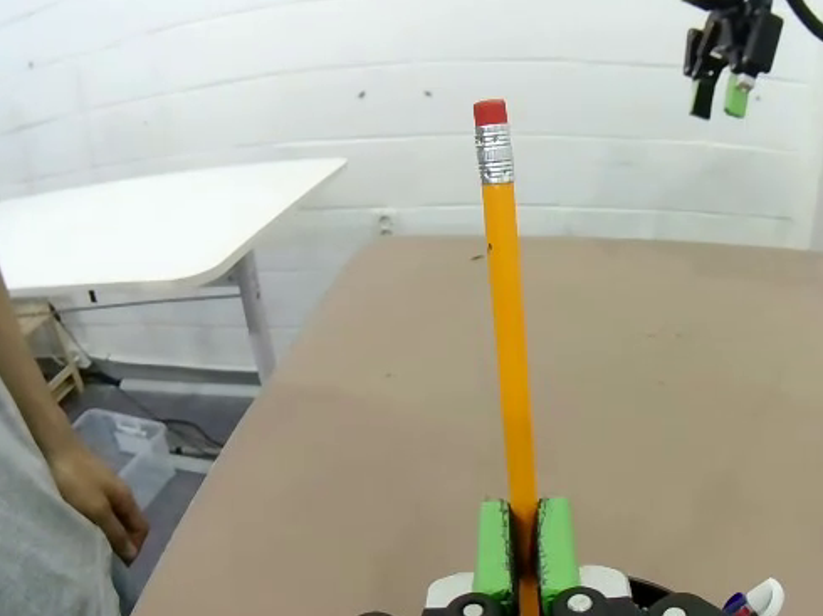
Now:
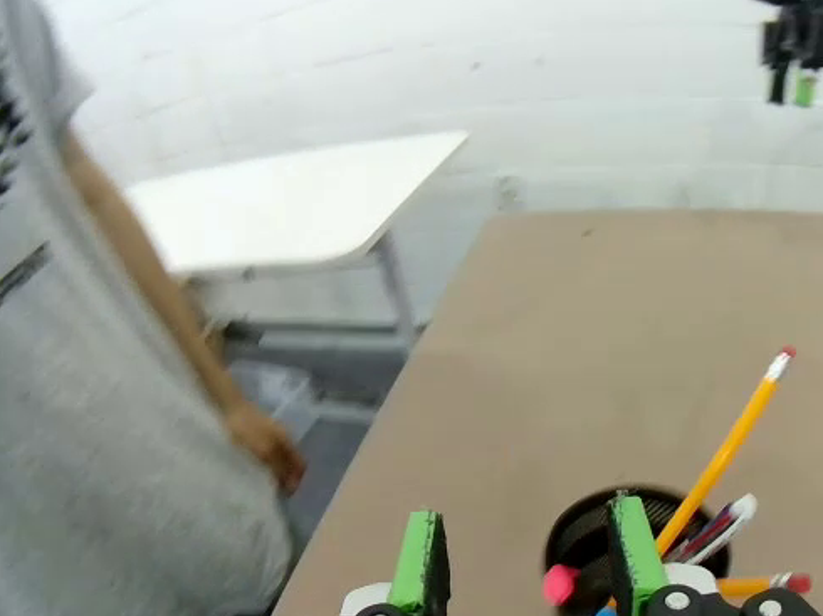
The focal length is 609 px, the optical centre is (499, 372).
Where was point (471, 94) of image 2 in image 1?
[353, 126]
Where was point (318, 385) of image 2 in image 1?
[173, 440]
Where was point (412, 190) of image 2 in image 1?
[281, 211]
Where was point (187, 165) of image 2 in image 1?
[57, 188]
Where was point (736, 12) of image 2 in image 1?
[638, 50]
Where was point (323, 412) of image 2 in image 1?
[179, 468]
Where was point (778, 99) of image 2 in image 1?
[703, 112]
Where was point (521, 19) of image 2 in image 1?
[413, 47]
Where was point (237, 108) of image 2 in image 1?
[112, 128]
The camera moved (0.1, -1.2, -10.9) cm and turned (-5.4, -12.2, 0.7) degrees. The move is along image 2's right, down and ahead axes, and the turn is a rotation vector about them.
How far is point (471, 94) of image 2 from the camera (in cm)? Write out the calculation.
In image 1: (353, 126)
Lens distortion: too large to triangulate
Depth by eye ≈ 156.0 cm
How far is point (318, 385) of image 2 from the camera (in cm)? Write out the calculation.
In image 1: (173, 440)
Lens distortion: too large to triangulate
Depth by eye ≈ 204.6 cm
